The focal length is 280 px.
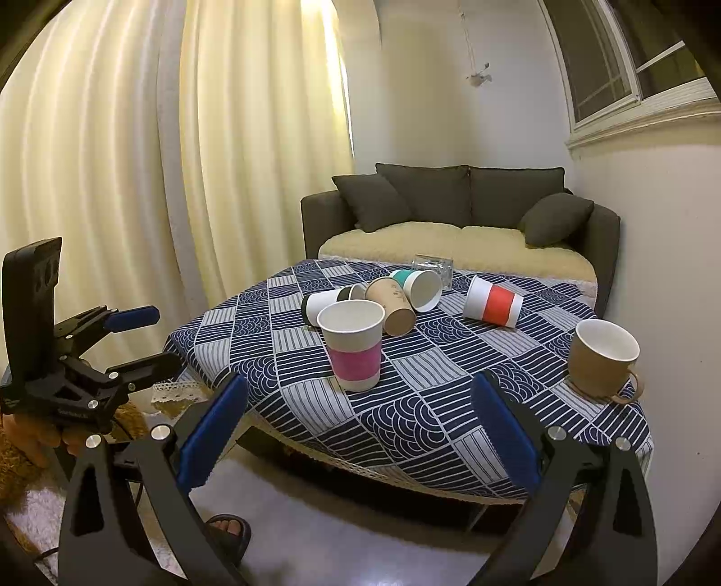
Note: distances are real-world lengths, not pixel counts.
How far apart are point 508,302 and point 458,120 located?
139.9 cm

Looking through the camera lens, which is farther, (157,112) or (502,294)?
(157,112)

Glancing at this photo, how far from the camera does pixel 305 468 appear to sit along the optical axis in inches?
23.80

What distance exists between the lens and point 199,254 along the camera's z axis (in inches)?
36.63

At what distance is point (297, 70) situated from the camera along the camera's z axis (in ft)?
3.768

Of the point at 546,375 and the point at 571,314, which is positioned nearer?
the point at 546,375

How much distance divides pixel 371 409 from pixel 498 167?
152.0cm

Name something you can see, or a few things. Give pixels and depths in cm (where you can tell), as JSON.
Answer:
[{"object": "pink-banded paper cup", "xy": [354, 344], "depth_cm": 27.5}, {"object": "brown ceramic mug", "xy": [602, 361]}, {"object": "black-and-white cup", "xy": [327, 303]}, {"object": "brown cup", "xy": [390, 305]}, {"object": "small glass", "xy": [434, 266]}, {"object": "teal cup", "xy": [417, 289], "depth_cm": 46.7}]

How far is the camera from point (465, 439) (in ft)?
0.766

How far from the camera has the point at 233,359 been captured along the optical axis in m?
0.383

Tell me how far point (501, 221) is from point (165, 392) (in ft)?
4.860

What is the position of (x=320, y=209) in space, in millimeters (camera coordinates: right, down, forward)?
(-164, -395, 1165)

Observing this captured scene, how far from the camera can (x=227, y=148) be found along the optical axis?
0.948m

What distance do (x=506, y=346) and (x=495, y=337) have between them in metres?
0.030

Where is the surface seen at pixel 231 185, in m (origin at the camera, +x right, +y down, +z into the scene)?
(-0.538, -0.485, 1.020)

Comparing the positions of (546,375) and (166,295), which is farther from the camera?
(166,295)

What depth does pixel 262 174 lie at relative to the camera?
1161 millimetres

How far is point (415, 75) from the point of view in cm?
124.1
